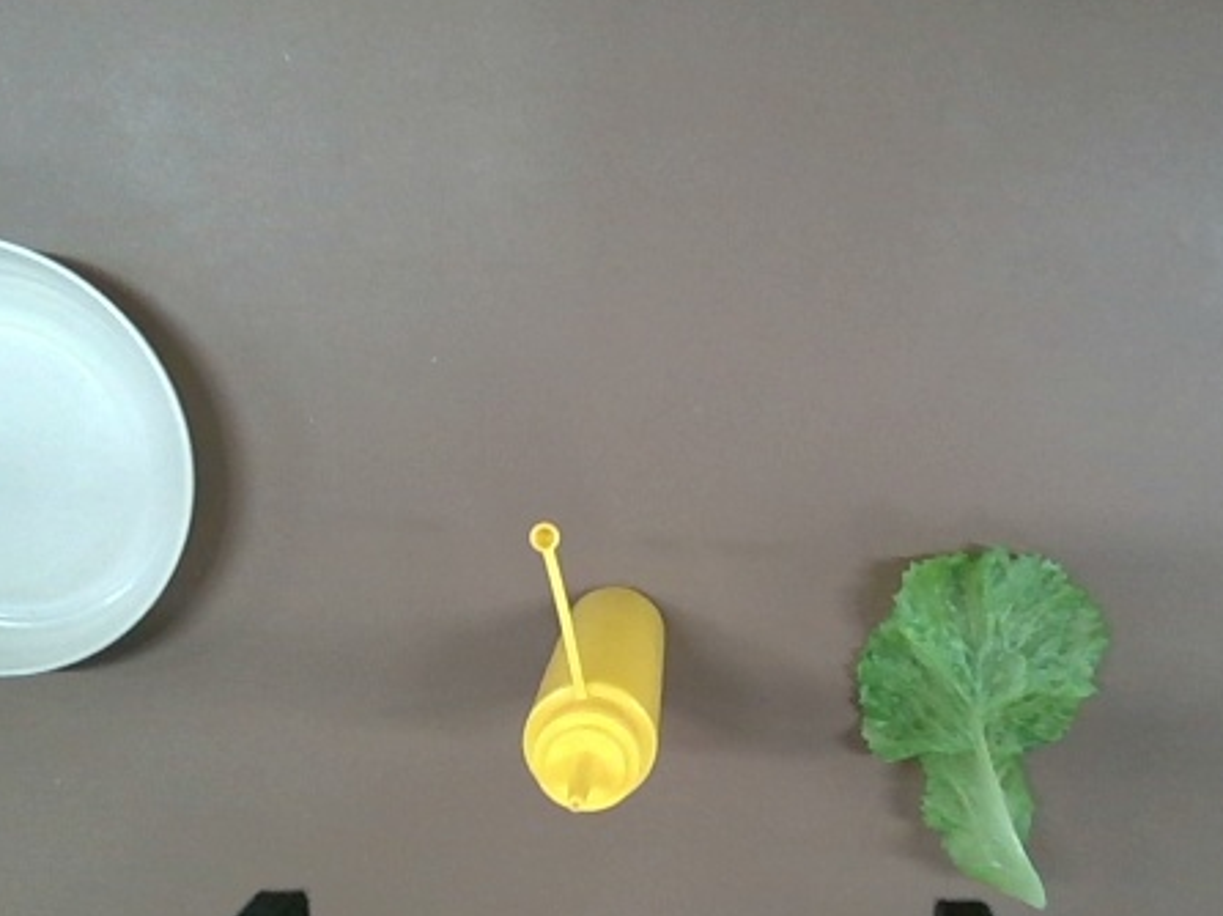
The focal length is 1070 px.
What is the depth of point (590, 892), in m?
0.543
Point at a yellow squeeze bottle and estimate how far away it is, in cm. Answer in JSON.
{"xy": [599, 703], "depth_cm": 37.3}
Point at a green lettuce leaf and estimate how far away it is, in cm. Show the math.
Position in the image: (977, 670)
Edges: (939, 831), (1007, 551)
Size in pixels = √((1007 − 939)² + (831 − 551)²) = 288 px
Real size ≈ 13.9 cm
Depth = focal length × real size ÷ size in pixels = 1070 × 13.9 ÷ 288 = 51.6 cm
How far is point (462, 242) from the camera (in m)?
0.474
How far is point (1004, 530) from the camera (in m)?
0.505
